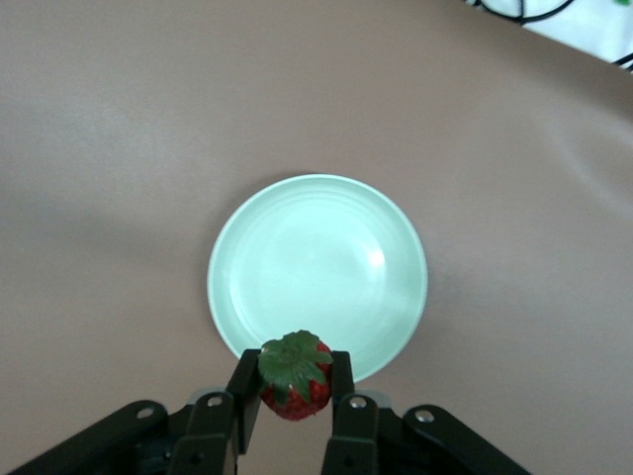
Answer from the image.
Depth estimate for the pale mint-green plate near column 317, row 259, please.
a. 17cm
b. 25cm
c. 37cm
-> c
What is the depth value of the strawberry near column 294, row 376?
a. 4cm
b. 7cm
c. 13cm
d. 26cm
-> c
What distance separates the strawberry near column 294, row 376 from the pale mint-green plate near column 317, row 259?
a. 48cm
b. 12cm
c. 6cm
d. 24cm
-> d
Determine whether the spot at column 7, row 350 is located at a distance greater than 22cm from the camera.
a. Yes
b. No
-> a
Depth of the spot at column 414, row 430 from the viewer?
a. 17cm
b. 10cm
c. 28cm
d. 6cm
-> b
Between the spot at column 604, row 196 and the spot at column 115, row 138, what's closest to the camera?
a. the spot at column 604, row 196
b. the spot at column 115, row 138
-> b
Has the spot at column 427, row 197 got more than 18cm of space between it and the camera?
a. No
b. Yes
-> b
How far off is the spot at column 604, row 196 from the spot at column 115, row 138?
a. 149cm
b. 85cm
c. 261cm
d. 49cm
-> d
